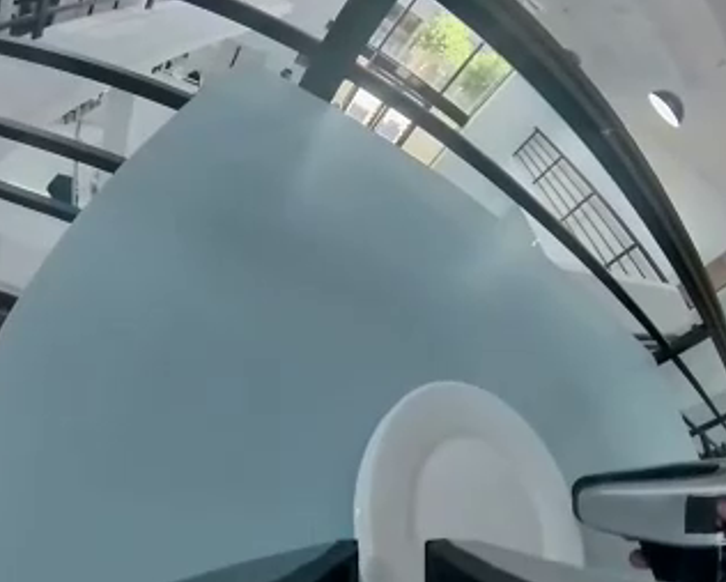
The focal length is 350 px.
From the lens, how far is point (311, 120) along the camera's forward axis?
14.33 inches

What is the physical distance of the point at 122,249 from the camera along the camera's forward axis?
15.1 centimetres

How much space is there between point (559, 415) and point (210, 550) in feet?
0.957

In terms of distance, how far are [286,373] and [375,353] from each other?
0.058 metres

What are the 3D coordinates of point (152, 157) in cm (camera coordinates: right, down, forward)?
(-12.8, -8.6, 20.1)

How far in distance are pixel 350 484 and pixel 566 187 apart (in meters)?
7.104

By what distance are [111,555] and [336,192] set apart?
0.272m

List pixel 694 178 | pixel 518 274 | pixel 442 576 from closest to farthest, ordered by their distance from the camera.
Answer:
pixel 442 576 → pixel 518 274 → pixel 694 178

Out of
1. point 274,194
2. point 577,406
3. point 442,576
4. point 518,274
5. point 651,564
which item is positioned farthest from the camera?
point 518,274

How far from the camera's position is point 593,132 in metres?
0.562

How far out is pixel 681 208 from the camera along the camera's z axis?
390.4 cm

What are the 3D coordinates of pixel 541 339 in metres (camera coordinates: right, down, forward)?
(0.191, 0.046, 0.344)

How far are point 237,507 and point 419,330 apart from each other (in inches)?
6.28

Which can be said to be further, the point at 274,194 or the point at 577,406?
the point at 577,406

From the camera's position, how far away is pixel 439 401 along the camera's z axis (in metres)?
0.158

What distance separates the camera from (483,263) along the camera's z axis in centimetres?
37.7

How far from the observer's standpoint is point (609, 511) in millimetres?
128

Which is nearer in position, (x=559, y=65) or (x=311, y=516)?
(x=311, y=516)

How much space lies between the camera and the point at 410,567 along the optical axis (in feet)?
0.356

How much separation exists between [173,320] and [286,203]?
0.411 feet

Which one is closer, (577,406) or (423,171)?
(577,406)

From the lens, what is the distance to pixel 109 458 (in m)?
0.094

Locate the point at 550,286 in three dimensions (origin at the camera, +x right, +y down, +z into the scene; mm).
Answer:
(281, -16, 488)
